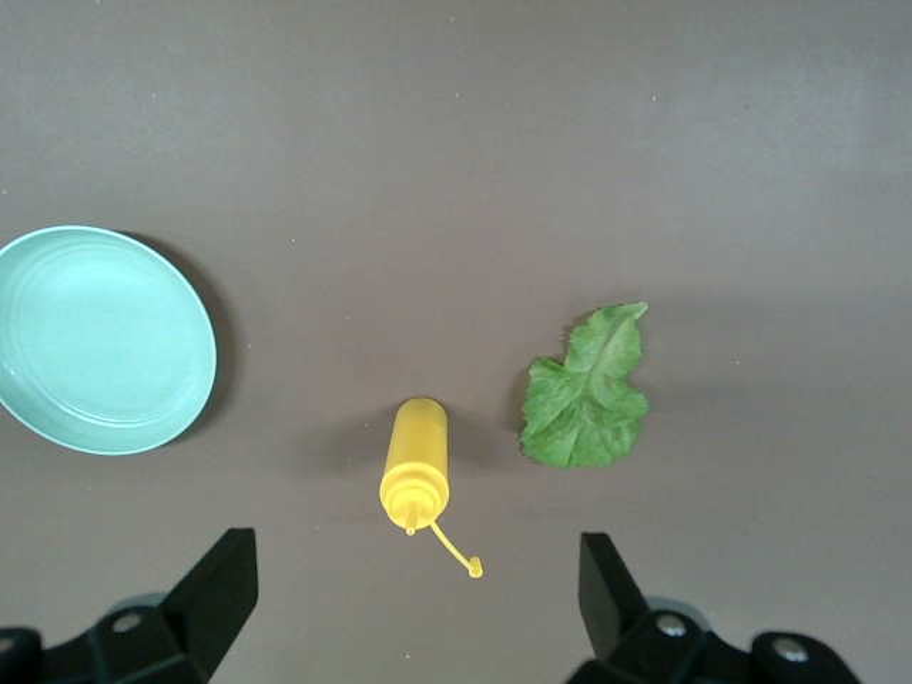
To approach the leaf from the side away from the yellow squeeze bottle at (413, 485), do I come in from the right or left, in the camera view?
right
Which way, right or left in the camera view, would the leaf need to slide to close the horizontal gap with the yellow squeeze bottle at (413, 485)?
left
